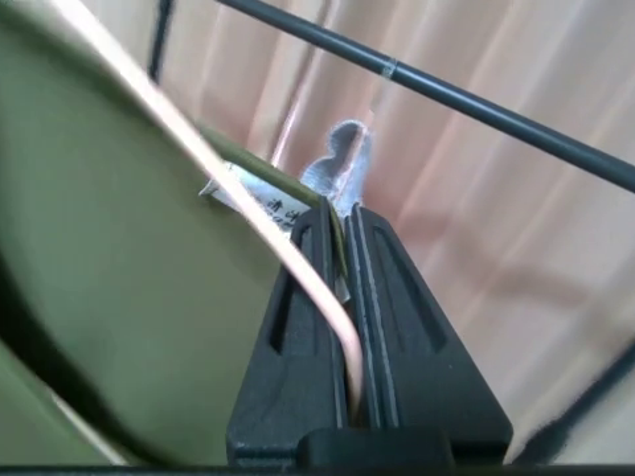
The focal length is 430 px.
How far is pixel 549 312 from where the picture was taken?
776mm

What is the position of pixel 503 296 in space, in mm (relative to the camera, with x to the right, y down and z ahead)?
(342, 108, 800)

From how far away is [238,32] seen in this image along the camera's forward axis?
789 millimetres

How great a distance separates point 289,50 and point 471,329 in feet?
2.07

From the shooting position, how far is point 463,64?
26.63 inches

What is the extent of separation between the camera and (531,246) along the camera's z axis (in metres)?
0.75

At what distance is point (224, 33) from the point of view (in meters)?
0.80

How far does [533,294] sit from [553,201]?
0.571 feet

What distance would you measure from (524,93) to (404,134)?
0.641 ft

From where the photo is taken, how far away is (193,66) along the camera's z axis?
0.86 meters

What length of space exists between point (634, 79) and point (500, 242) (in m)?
0.30

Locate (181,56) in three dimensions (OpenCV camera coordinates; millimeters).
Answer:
(-276, -371, 867)

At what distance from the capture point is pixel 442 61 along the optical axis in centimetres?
68.6

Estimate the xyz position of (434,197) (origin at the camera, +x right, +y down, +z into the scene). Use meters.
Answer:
(0.211, -0.074, 0.785)

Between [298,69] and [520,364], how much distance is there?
698mm

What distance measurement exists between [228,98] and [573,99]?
1.959ft

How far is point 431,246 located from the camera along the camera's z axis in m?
0.82

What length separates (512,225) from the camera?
0.75 m
